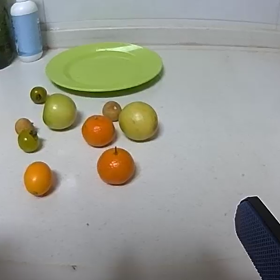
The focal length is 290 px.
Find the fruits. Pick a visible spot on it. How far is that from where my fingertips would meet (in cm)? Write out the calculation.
Where the fingertips would meet: pixel (118, 191), depth ≈ 12.9 cm
Fruits: pixel (98, 130), depth ≈ 35.6 cm
Ahead = object depth − fingertip depth = 35.6 − 12.9 = 22.7 cm
Right of the fingertips ≈ -2.2 cm
Down from the fingertips ≈ -1.3 cm
Distance = √(ahead² + right² + down²) = √(22.7² + (-2.2)² + (-1.3)²) = 22.8 cm
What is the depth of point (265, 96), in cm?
46.6
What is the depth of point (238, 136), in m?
0.38
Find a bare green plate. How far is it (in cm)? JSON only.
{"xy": [104, 67], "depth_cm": 56.8}
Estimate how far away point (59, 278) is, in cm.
22.0
